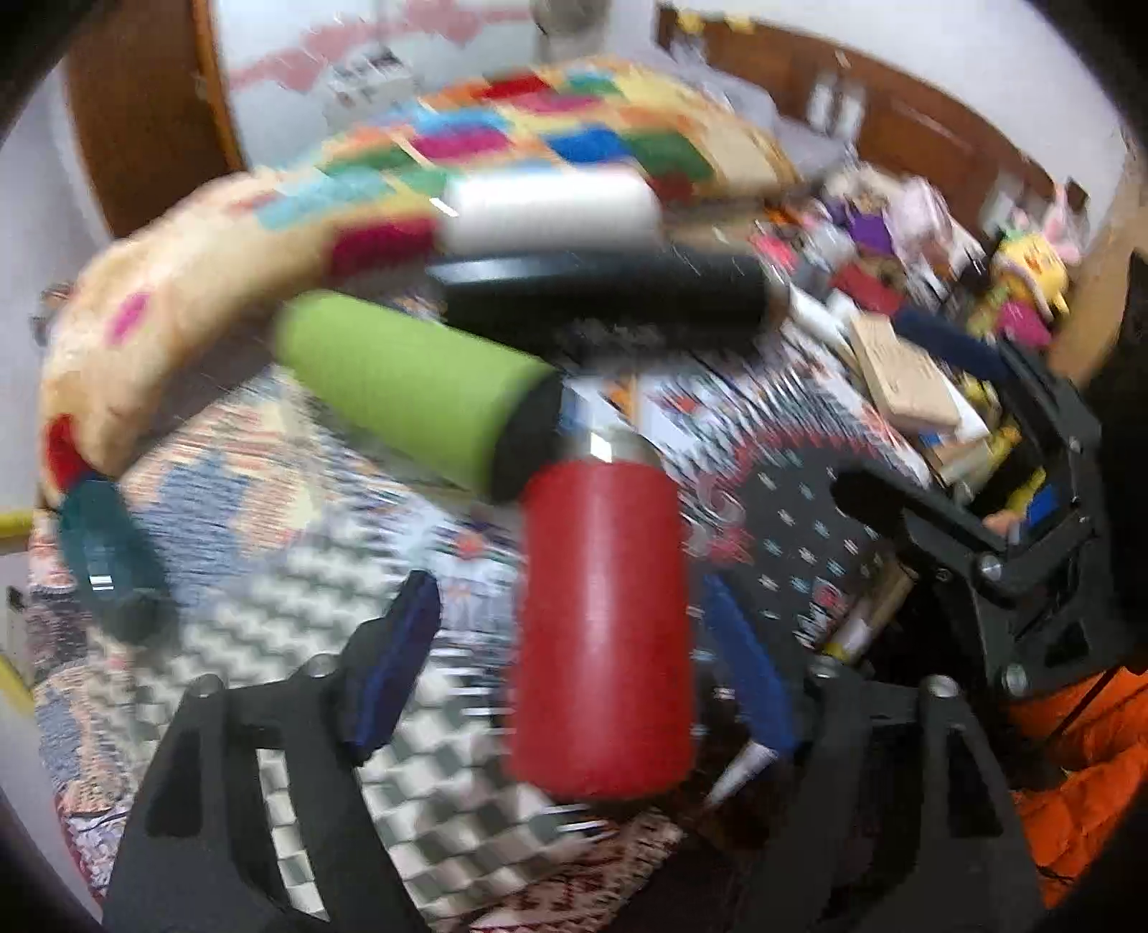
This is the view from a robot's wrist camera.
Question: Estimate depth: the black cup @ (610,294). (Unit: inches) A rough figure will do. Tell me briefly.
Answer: Around 9 in.

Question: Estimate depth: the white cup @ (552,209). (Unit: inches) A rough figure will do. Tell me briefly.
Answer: Around 9 in.

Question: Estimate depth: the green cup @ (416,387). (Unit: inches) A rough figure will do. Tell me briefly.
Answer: Around 7 in.

